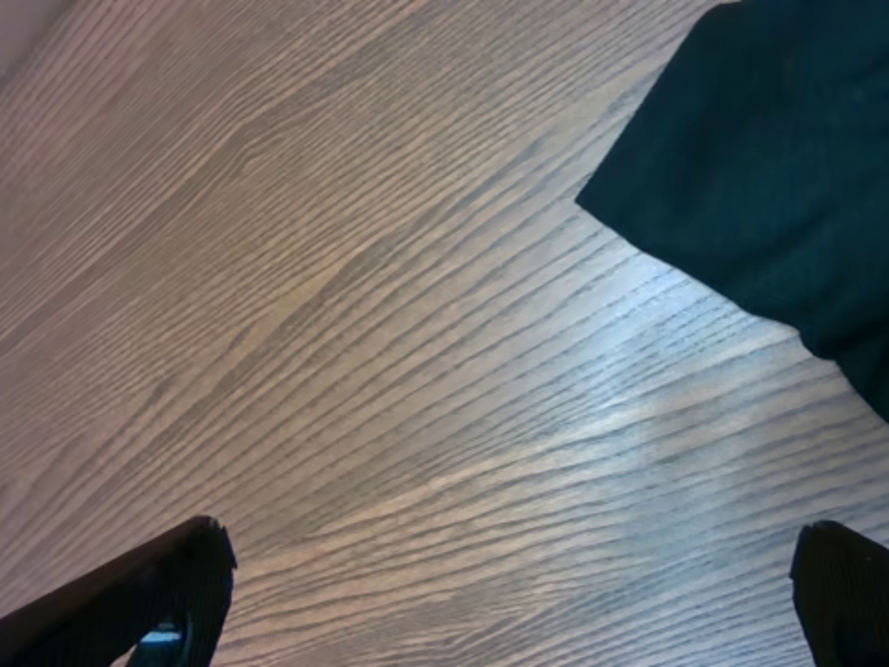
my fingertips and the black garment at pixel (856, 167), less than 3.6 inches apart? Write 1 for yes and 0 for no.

0

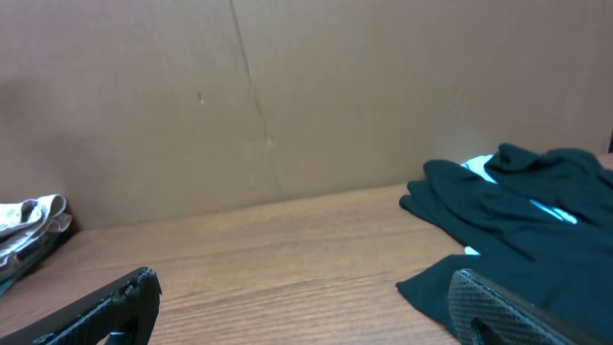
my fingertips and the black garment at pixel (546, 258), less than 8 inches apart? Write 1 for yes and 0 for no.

0

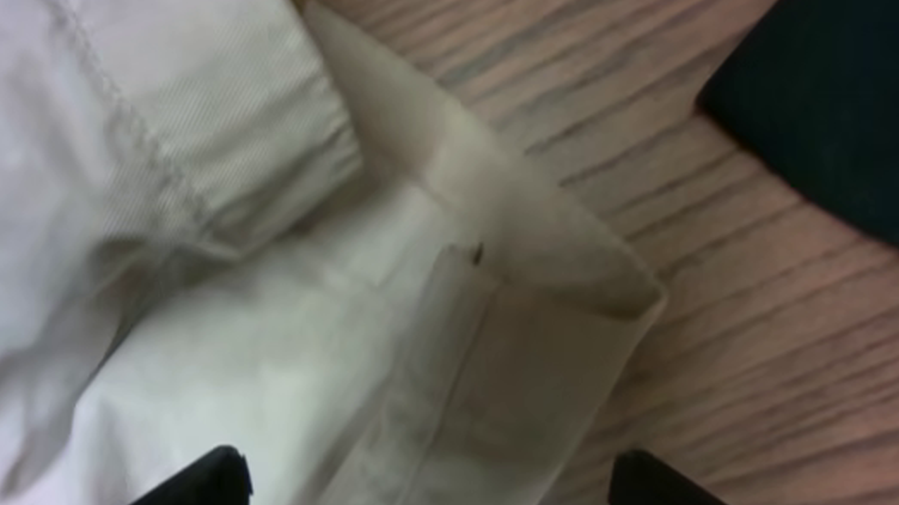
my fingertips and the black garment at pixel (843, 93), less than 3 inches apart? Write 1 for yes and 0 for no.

0

